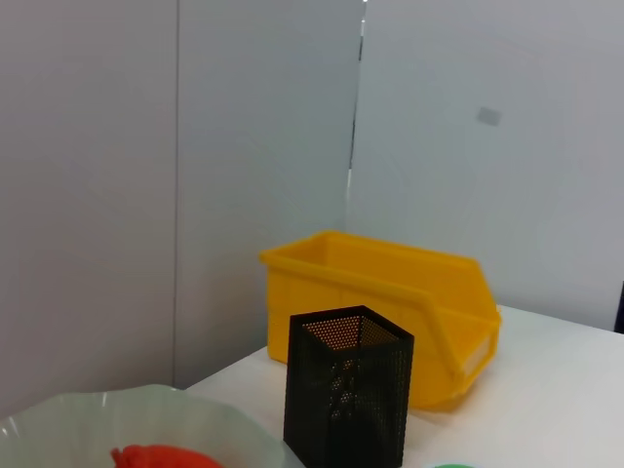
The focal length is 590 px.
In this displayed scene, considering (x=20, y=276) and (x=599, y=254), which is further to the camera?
(x=599, y=254)

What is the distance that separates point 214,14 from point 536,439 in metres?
0.48

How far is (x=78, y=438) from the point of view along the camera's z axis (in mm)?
419

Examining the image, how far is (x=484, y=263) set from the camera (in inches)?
34.18

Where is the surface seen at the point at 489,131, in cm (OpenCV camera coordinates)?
(25.5, -14.5, 82.3)

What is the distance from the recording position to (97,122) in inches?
18.77

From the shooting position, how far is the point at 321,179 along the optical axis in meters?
0.83

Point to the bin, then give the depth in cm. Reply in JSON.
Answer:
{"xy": [391, 292], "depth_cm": 52.3}

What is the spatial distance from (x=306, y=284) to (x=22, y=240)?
252mm

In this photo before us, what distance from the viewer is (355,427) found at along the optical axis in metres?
0.43

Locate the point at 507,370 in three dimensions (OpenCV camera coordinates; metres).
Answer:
(0.217, 0.144, 0.642)

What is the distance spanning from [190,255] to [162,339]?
0.09m

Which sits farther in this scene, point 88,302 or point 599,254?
point 599,254

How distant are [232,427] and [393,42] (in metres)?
0.62

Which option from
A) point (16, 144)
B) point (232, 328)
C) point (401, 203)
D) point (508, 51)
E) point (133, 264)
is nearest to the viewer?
point (16, 144)

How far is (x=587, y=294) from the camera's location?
2.681 feet

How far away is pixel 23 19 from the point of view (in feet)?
1.34

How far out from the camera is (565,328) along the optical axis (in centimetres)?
76.9
